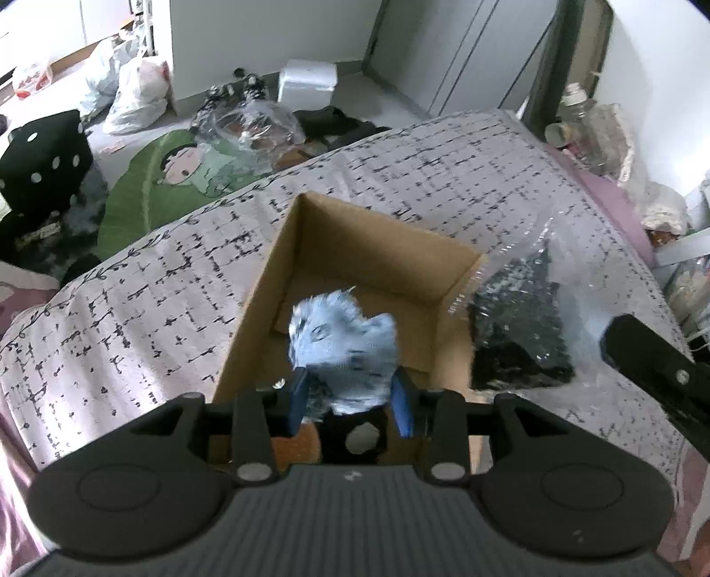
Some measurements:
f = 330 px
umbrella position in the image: Not visible.
the open cardboard box at pixel x=377, y=231 observed depth: 25.0 centimetres.
green rug in view: Yes.
the fluffy light-blue soft toy depth value: 13.8 centimetres.
distance from camera to the surface at x=534, y=120: 59.0 centimetres.
